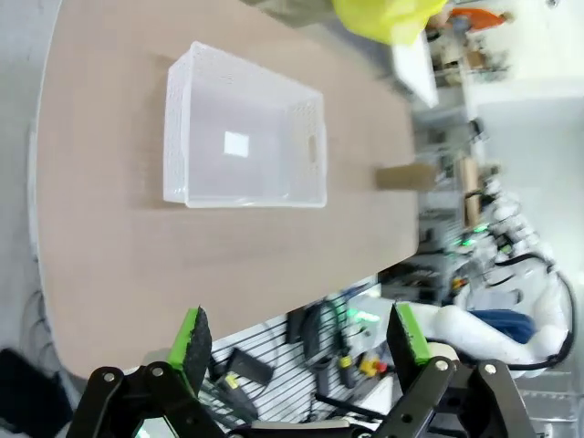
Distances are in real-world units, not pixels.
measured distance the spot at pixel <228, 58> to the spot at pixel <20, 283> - 0.993 meters
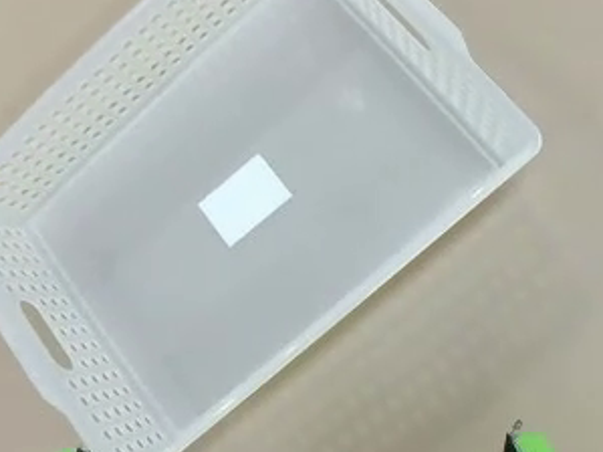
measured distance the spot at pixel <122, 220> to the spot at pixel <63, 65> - 0.125 meters
